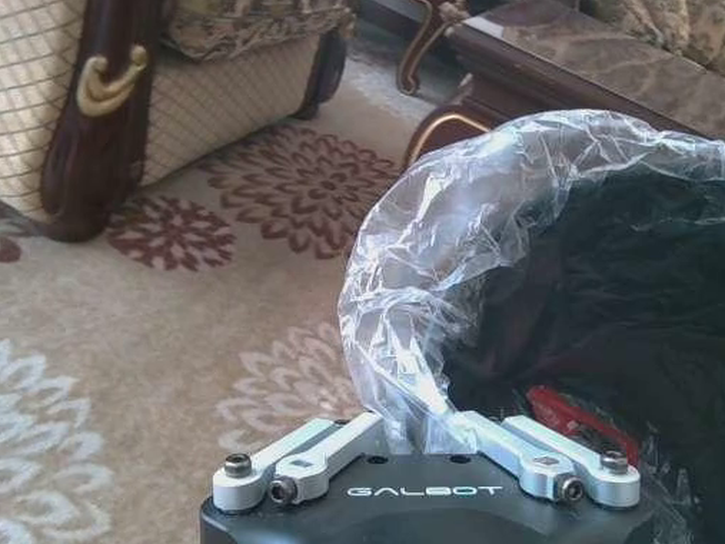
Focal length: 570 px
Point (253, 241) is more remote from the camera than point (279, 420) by 28.9 cm.
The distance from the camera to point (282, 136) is 141.1 cm.
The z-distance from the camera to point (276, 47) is 115.6 cm.
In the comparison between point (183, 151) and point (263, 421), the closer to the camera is point (263, 421).
